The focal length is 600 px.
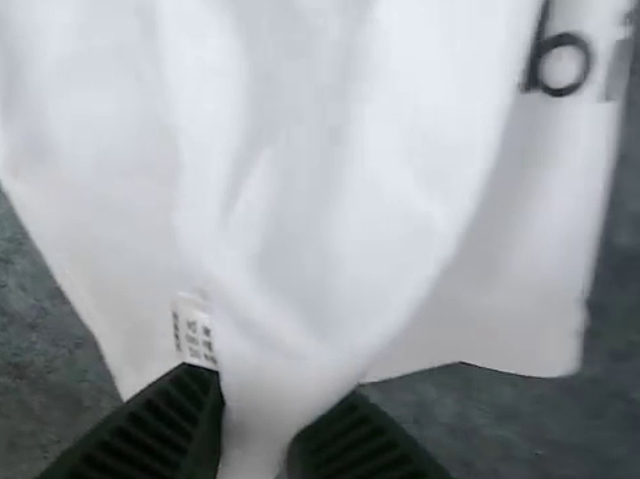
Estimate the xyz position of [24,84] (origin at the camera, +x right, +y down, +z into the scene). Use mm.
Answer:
(-71, -37, 143)

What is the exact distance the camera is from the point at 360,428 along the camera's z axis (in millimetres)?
103

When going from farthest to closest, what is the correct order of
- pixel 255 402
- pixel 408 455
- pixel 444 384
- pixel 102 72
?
pixel 444 384, pixel 102 72, pixel 255 402, pixel 408 455

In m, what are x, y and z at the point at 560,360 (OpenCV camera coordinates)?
(0.067, 0.034, 0.170)

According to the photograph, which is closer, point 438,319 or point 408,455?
point 408,455

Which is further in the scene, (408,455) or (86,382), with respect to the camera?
(86,382)

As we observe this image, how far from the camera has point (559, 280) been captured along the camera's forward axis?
0.518 feet

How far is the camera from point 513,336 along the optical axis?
16.6 cm

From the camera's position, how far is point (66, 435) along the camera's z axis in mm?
186

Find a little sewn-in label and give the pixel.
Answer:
[194, 328]

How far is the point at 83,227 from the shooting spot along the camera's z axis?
0.515 feet

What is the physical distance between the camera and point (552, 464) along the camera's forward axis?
0.19 metres

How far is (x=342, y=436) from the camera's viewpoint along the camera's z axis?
102 mm

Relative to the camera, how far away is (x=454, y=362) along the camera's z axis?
0.17 m

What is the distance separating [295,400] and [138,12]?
0.09 metres

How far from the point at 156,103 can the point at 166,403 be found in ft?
0.23

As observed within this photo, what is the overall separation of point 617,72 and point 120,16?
0.11m

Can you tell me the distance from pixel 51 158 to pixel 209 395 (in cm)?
7.9
